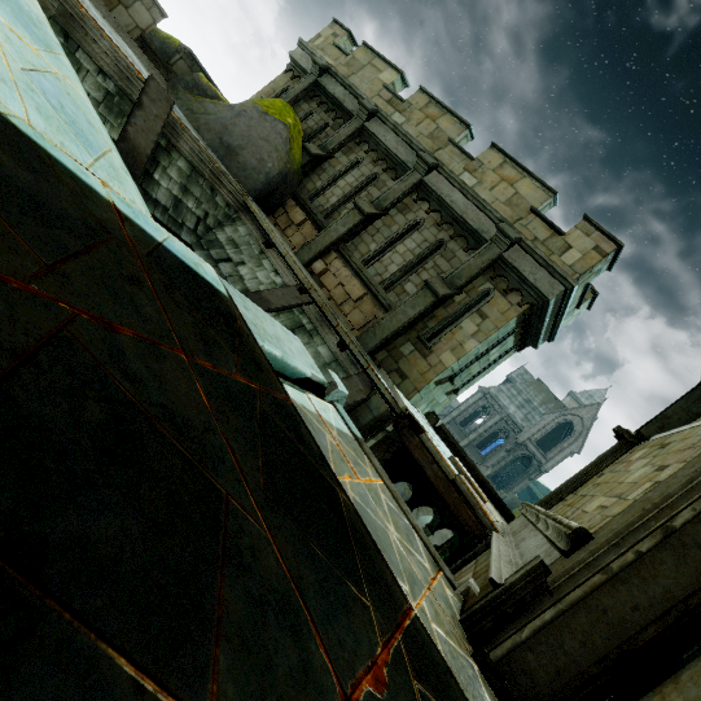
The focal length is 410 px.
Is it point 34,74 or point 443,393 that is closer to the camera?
point 34,74

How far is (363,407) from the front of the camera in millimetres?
8846

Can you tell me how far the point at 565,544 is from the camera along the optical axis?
3741 millimetres

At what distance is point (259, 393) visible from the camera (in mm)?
1899

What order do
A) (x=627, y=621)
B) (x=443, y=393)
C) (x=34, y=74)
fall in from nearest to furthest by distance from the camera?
1. (x=34, y=74)
2. (x=627, y=621)
3. (x=443, y=393)

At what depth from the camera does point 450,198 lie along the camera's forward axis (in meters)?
11.6

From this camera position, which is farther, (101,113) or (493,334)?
(493,334)

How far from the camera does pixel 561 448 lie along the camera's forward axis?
44549 millimetres

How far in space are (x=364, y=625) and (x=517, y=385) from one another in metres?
53.0

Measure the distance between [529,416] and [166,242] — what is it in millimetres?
51512

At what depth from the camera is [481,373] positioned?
12.8 metres

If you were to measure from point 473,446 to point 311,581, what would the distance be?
166 ft

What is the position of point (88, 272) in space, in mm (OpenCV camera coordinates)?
(-795, -240, 1299)

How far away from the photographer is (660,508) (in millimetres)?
3220

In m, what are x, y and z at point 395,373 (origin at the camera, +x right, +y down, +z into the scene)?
(1.21, 0.59, 10.80)

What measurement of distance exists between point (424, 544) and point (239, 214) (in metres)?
10.2

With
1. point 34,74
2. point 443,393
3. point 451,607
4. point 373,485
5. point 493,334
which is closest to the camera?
point 34,74

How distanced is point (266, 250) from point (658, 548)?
33.0 ft

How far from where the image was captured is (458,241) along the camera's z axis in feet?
37.4

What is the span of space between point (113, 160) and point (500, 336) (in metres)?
10.1

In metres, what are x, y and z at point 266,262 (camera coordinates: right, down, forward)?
(-2.15, -2.30, 10.77)

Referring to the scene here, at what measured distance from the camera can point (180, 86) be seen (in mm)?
11962
